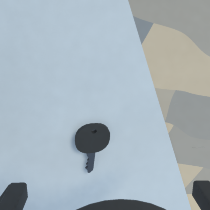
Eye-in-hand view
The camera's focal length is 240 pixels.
Say the depth of the key at pixel column 91, row 141. Use a full sentence. Answer: Measured from the camera, the key at pixel column 91, row 141 is 18.3 cm away.
Guess how far pixel column 183, row 14 is from the lens. Tell me briefly. Answer: The depth of pixel column 183, row 14 is 15.3 cm.
Is pixel column 194, row 86 out past 10 cm from the camera? Yes or no? Answer: Yes
Figure out whether pixel column 67, row 74 or pixel column 63, row 183 is nearer the camera. Use a full sentence. Answer: In the depth comparison of pixel column 63, row 183 and pixel column 67, row 74, the closer one is pixel column 67, row 74.
what is distance of pixel column 199, row 169 to the camera
Use a full sentence. Answer: The camera is separated from pixel column 199, row 169 by 24.7 cm.
